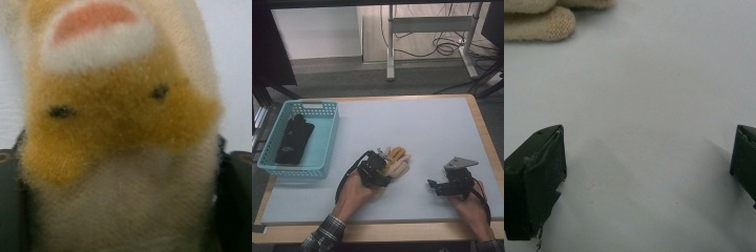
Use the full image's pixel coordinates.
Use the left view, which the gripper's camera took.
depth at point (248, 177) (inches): 3
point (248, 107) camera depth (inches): 5
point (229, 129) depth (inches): 5
